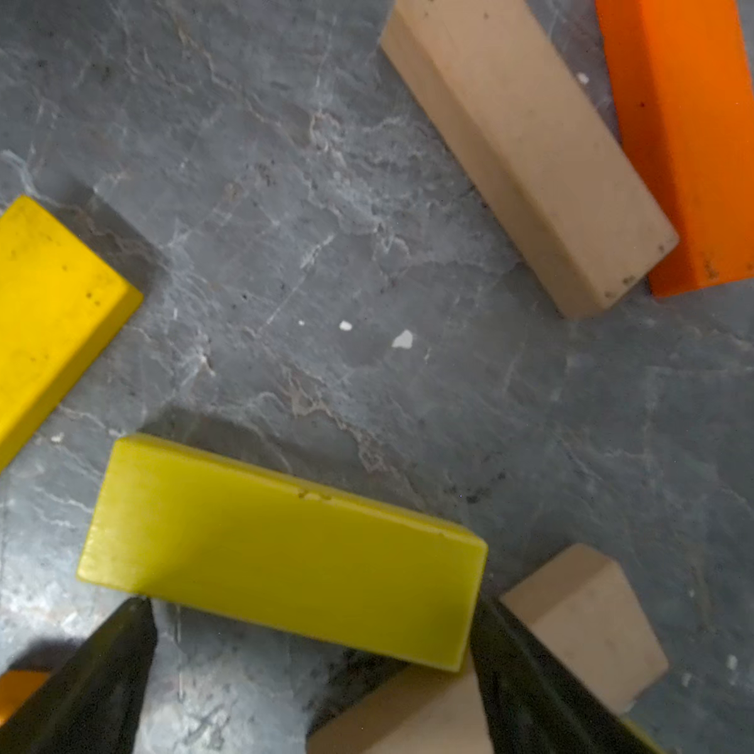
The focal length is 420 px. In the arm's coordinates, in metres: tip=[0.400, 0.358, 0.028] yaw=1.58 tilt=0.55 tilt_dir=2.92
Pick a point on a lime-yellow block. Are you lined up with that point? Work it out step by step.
Lime-yellow block: pixel (281, 555)
Where the gripper would land: (322, 618)
Gap right in the picture ≈ -0.010 m
Gap up in the picture ≈ 0.014 m
Picture right, in the arm's axes = (cos(yaw), sin(yaw)) = (cos(1.58), sin(1.58)) = (-0.009, 1.000)
Picture up, in the arm's axes = (-sin(yaw), cos(yaw)) = (-1.000, -0.009)
Move = gap right · picture right + gap up · picture up = -0.010 · (-0.009, 1.000) + 0.014 · (-1.000, -0.009) = (-0.014, -0.010) m
New position = tip + move = (0.400, 0.358) + (-0.014, -0.010) = (0.386, 0.348) m
Distance to move = √((-0.014)² + (-0.010)²) = 0.017 m
Lined up (within 0.02 m)? 0.017 < 0.02, so yes
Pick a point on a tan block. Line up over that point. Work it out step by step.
Tan block: pixel (588, 607)
Where the gripper would land: (322, 618)
Gap right in the picture ≈ 0.066 m
Gap up in the picture ≈ -0.002 m
Picture right, in the arm's axes = (cos(yaw), sin(yaw)) = (cos(1.58), sin(1.58)) = (-0.009, 1.000)
Picture up, in the arm's axes = (-sin(yaw), cos(yaw)) = (-1.000, -0.009)
Move = gap right · picture right + gap up · picture up = 0.066 · (-0.009, 1.000) + (-0.002) · (-1.000, -0.009) = (0.001, 0.066) m
New position = tip + move = (0.400, 0.358) + (0.001, 0.066) = (0.401, 0.424) m
Distance to move = √(0.001² + 0.066²) = 0.066 m
Lined up before the move (within 0.02 m)? 0.066 ≥ 0.02, so no
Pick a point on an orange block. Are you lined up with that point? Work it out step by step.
Orange block: pixel (692, 143)
Where the gripper would land: (322, 618)
Gap right in the picture ≈ 0.096 m
Gap up in the picture ≈ 0.108 m
Picture right, in the arm's axes = (cos(yaw), sin(yaw)) = (cos(1.58), sin(1.58)) = (-0.009, 1.000)
Picture up, in the arm's axes = (-sin(yaw), cos(yaw)) = (-1.000, -0.009)
Move = gap right · picture right + gap up · picture up = 0.096 · (-0.009, 1.000) + 0.108 · (-1.000, -0.009) = (-0.109, 0.095) m
New position = tip + move = (0.400, 0.358) + (-0.109, 0.095) = (0.291, 0.453) m
Distance to move = √((-0.109)² + 0.095²) = 0.145 m
Lined up (within 0.02 m)? 0.145 ≥ 0.02, so no
